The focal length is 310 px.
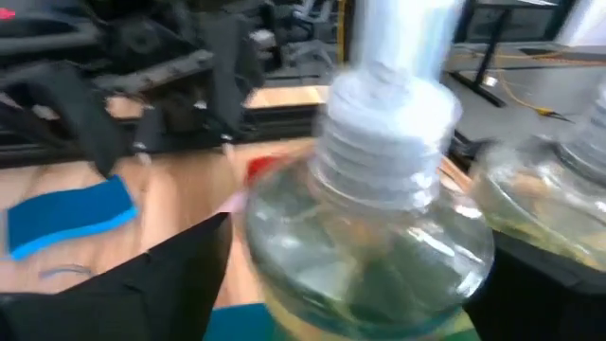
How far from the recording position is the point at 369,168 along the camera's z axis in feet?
0.234

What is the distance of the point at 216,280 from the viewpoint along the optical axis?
91mm

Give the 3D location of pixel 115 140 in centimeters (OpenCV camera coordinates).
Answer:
(-12.3, -1.9, 19.3)

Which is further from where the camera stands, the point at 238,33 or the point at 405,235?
the point at 238,33

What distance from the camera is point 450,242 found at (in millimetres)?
74

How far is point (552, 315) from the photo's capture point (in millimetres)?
61

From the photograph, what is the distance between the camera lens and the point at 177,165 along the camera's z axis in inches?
15.80

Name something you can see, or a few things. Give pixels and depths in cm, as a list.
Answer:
- soap bottle [368,256]: 7.3 cm

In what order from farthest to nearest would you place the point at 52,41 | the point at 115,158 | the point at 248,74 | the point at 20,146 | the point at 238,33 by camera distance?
1. the point at 52,41
2. the point at 20,146
3. the point at 248,74
4. the point at 238,33
5. the point at 115,158

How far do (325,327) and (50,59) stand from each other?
28.49 inches

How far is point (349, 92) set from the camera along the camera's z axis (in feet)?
0.232

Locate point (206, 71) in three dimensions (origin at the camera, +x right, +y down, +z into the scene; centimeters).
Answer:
(-7.9, -7.6, 23.6)

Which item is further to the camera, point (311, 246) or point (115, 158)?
point (115, 158)

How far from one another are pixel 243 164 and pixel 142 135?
14.6cm

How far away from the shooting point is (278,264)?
0.075 meters

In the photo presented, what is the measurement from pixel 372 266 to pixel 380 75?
0.044 m

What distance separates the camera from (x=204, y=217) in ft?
1.092

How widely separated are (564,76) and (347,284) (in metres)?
4.523
